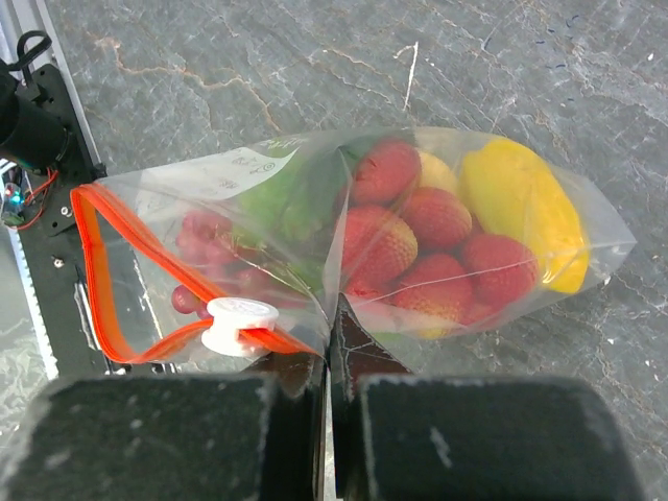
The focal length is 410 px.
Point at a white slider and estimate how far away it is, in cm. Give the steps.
Position in the image: (240, 318)
Endpoints: (234, 356), (245, 298)
Apparent size = sqrt((245 - 234)^2 + (356 - 298)^2) = 59 px
Real size: about 1.3 cm
Distance = focal length * real size / apparent size = 410 * 1.3 / 59 = 9.0 cm
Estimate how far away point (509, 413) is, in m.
0.032
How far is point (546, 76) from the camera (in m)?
0.337
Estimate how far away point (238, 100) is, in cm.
40.0
